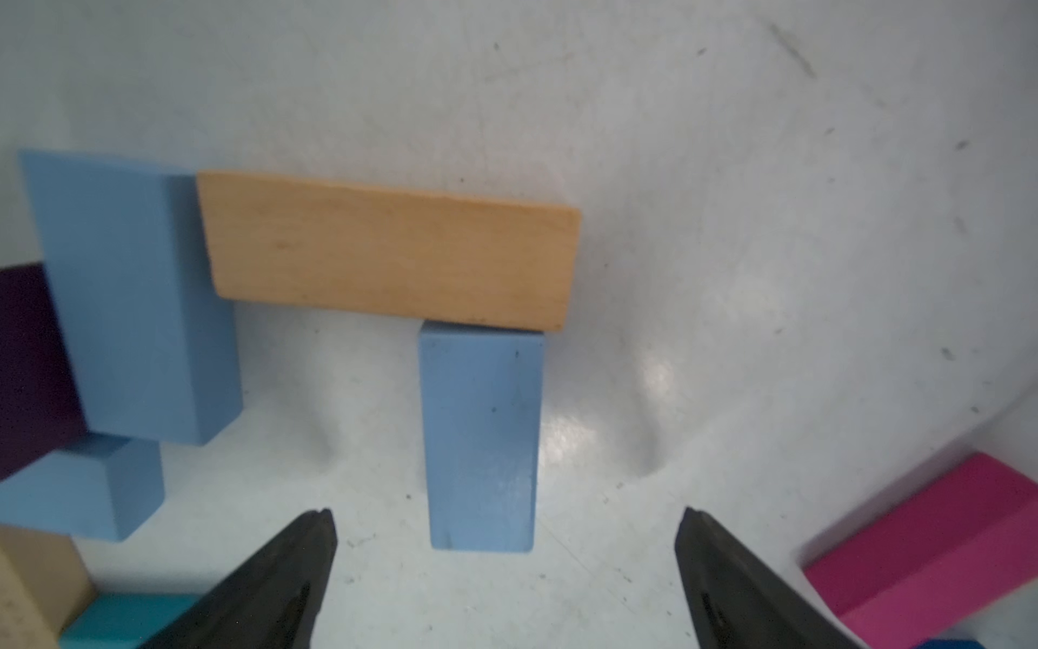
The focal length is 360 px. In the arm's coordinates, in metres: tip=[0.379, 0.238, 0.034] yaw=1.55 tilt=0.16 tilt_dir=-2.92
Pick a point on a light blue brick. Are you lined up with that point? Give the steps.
Light blue brick: at (480, 432)
Where the gripper would land: (512, 532)
Offset right in the image ~ -0.008 m
Offset up in the image ~ 0.028 m
Image right, in the arm's axes = (cos(yaw), sin(yaw)) = (cos(1.55), sin(1.55)) = (0.021, 1.000)
Image up, in the arm's axes = (-sin(yaw), cos(yaw)) = (-1.000, 0.021)
Move = offset right * image right + offset up * image up = -0.008 * (0.021, 1.000) + 0.028 * (-1.000, 0.021) = (-0.028, -0.007) m
New position = tip + move = (0.379, 0.238) + (-0.028, -0.007) = (0.351, 0.231) m
Distance to move = sqrt((-0.028)**2 + (-0.007)**2) = 0.029 m
Lined up (within 0.02 m)? 0.029 >= 0.02, so no
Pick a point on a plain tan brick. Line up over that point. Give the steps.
Plain tan brick: at (388, 250)
Where the gripper would land: (512, 532)
Offset right in the image ~ -0.025 m
Offset up in the image ~ 0.067 m
Image right, in the arm's axes = (cos(yaw), sin(yaw)) = (cos(1.55), sin(1.55)) = (0.021, 1.000)
Image up, in the arm's axes = (-sin(yaw), cos(yaw)) = (-1.000, 0.021)
Move = offset right * image right + offset up * image up = -0.025 * (0.021, 1.000) + 0.067 * (-1.000, 0.021) = (-0.068, -0.024) m
New position = tip + move = (0.379, 0.238) + (-0.068, -0.024) = (0.311, 0.214) m
Distance to move = sqrt((-0.068)**2 + (-0.024)**2) = 0.072 m
Lined up before the move (within 0.02 m)? 0.072 >= 0.02, so no
